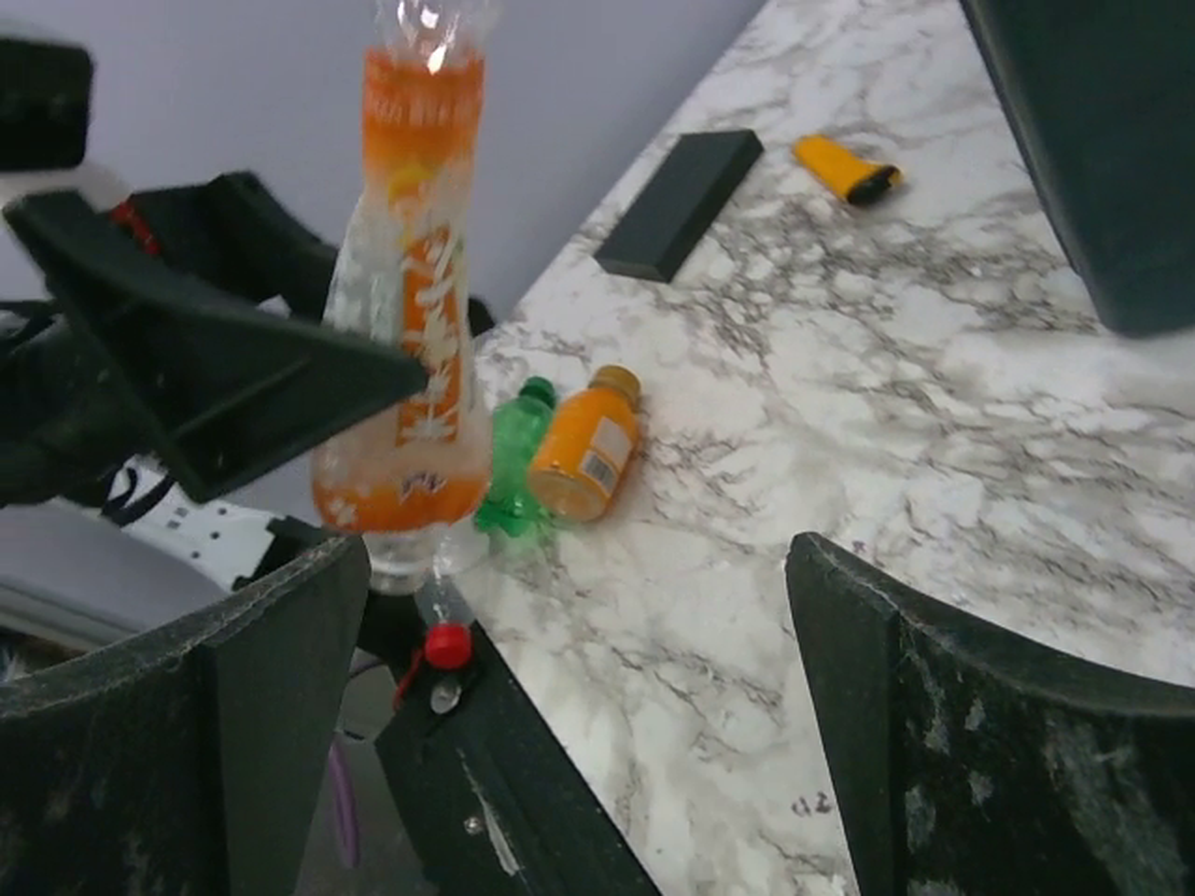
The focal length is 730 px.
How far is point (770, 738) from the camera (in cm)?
38.5
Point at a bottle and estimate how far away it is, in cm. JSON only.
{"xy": [590, 439], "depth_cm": 52.3}
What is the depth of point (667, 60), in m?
0.842
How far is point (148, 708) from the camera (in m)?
0.078
